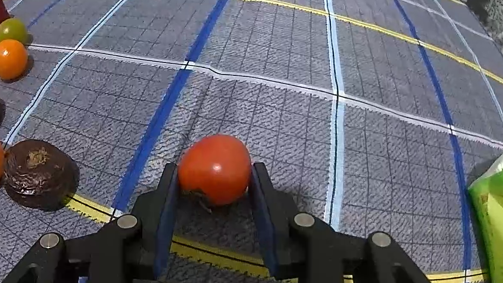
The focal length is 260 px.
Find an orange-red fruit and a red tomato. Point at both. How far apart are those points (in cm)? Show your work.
Orange-red fruit: at (9, 54), depth ~ 16.5 cm
Red tomato: at (216, 166), depth ~ 10.2 cm
Offset across the image ~ 18.0 cm
Depth offset = 16.5 - 10.2 = 6.3 cm
Distance = sqrt(offset across the image**2 + depth offset**2) = sqrt(18.0**2 + 6.3**2) = 19.1 cm
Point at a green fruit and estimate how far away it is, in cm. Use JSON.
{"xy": [12, 29], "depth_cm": 18.8}
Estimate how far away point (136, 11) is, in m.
0.23
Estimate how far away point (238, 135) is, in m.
0.14
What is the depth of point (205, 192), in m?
0.10
